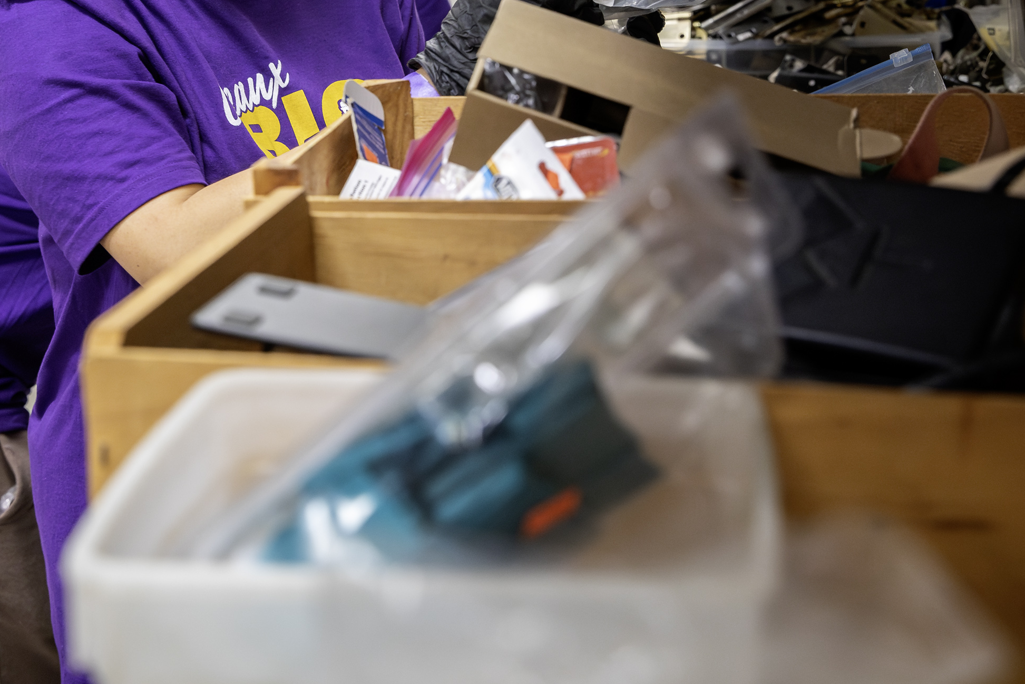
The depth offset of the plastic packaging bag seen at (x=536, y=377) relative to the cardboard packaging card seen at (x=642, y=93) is -46.9 centimetres.
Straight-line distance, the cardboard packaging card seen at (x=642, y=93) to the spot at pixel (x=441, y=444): 52.9 centimetres.
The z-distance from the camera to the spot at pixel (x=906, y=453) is 97.3 centimetres.
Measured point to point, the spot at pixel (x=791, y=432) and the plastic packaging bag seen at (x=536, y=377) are 13.3 centimetres apart.
